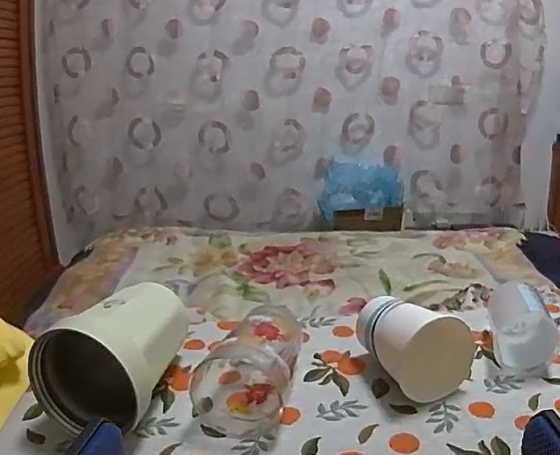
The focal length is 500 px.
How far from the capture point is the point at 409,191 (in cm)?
225.1

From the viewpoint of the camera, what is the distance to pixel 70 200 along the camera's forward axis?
7.418 feet

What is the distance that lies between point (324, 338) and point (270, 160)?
1829mm

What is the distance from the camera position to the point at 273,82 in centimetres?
213.8

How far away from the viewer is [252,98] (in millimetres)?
2154

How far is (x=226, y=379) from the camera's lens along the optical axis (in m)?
0.33

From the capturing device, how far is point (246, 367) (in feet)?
1.00

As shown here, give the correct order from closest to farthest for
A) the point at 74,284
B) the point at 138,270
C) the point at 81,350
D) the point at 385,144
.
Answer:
the point at 81,350 → the point at 74,284 → the point at 138,270 → the point at 385,144

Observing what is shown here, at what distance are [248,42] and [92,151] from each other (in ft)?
2.85

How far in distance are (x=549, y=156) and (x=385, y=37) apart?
3.318 feet

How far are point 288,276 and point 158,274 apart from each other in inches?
13.29

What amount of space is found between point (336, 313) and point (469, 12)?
166.7 centimetres

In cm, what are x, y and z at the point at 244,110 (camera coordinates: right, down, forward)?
(-16.3, -51.9, 216.8)

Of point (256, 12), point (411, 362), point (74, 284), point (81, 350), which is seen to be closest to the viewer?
point (411, 362)

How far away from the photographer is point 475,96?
2.10 metres

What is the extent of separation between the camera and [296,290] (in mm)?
1202

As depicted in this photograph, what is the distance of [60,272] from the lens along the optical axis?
1.24 metres

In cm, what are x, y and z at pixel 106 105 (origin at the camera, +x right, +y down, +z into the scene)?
(-80.1, -57.0, 214.5)

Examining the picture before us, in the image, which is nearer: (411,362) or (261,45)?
(411,362)

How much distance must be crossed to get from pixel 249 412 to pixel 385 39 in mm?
2067

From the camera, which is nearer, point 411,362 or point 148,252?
point 411,362

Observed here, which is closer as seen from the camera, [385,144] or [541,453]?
[541,453]

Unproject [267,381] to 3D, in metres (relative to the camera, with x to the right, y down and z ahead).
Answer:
(-0.009, 0.099, 0.312)
